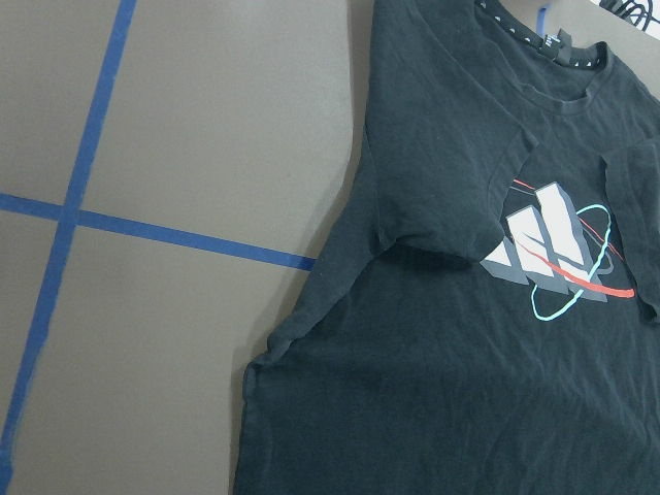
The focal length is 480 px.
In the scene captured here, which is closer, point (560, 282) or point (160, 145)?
point (160, 145)

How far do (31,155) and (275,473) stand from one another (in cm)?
25.2

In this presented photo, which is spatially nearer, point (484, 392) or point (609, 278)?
point (484, 392)

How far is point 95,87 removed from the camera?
1.044 ft

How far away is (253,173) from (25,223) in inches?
5.80

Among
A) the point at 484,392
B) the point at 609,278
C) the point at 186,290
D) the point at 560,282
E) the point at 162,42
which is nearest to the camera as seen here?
the point at 186,290

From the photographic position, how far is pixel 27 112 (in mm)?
298

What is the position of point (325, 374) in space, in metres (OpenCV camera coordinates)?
(-0.004, 0.088, 0.337)

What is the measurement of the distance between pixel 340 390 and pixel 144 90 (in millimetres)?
250

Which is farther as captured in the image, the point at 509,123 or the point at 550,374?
the point at 509,123

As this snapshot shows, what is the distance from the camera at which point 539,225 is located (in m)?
0.46

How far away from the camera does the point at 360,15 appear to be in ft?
1.41

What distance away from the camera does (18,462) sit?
258 millimetres

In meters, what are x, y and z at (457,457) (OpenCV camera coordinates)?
(0.098, 0.159, 0.369)

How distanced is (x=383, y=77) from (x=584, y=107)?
0.25 m

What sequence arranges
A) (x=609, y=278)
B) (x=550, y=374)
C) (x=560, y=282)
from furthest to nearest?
1. (x=609, y=278)
2. (x=560, y=282)
3. (x=550, y=374)

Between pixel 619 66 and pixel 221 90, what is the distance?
0.47m

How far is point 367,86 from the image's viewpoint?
16.36 inches

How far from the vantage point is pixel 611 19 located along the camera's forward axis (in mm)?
594

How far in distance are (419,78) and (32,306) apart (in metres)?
0.35

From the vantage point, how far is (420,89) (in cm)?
43.5

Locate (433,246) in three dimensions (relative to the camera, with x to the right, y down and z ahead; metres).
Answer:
(0.080, -0.003, 0.373)

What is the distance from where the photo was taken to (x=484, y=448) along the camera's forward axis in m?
0.38
